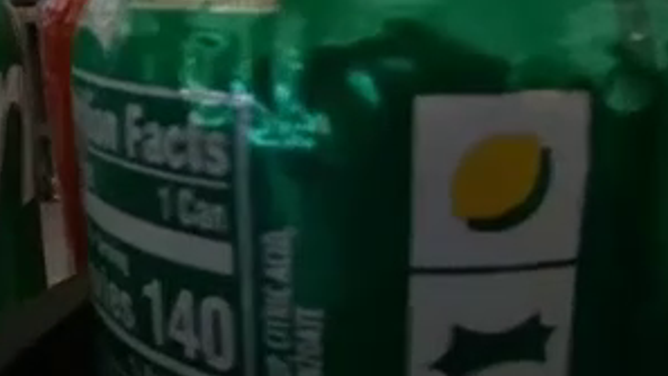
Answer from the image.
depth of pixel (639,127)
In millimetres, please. Close to 62 mm.
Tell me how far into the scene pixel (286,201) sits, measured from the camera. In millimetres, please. The camera is 62 mm from pixel (286,201).
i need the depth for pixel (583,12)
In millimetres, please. Close to 61 mm.
